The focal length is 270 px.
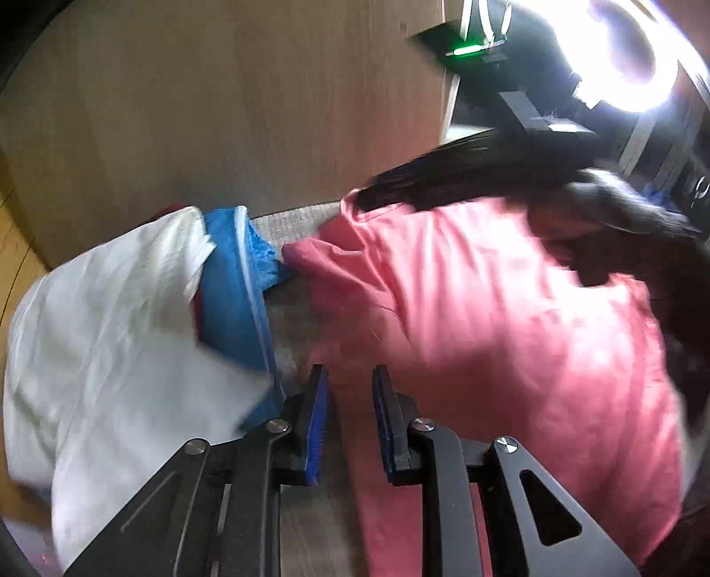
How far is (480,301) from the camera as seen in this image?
228mm

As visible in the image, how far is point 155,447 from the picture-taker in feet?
0.370

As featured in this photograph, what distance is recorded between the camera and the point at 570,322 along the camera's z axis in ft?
0.687

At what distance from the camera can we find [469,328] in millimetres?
213

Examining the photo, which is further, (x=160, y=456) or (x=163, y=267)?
(x=163, y=267)

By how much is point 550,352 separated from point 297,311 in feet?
0.752

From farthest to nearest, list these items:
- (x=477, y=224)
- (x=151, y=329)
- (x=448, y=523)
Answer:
(x=477, y=224) > (x=151, y=329) > (x=448, y=523)

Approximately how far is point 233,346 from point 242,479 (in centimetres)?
11.0

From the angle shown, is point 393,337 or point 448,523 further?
point 393,337

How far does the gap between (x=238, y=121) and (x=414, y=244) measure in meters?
0.243

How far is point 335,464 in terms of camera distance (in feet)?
0.542

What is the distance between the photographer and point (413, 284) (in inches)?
9.24

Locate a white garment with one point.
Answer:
(111, 333)

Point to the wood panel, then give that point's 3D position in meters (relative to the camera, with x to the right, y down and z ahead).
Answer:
(222, 111), at (-0.147, -0.212, 0.228)

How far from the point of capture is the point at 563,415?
162 mm

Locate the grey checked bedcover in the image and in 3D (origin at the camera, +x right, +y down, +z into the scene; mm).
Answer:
(289, 311), at (-55, 10, 230)

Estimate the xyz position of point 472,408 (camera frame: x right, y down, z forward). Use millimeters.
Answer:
(91, 83, 181)

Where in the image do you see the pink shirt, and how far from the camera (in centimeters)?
(488, 320), 21.7 centimeters

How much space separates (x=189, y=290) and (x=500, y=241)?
306 millimetres

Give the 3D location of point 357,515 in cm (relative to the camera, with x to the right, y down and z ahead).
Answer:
(0.4, 14.8, 14.4)

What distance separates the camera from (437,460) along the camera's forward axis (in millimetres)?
63
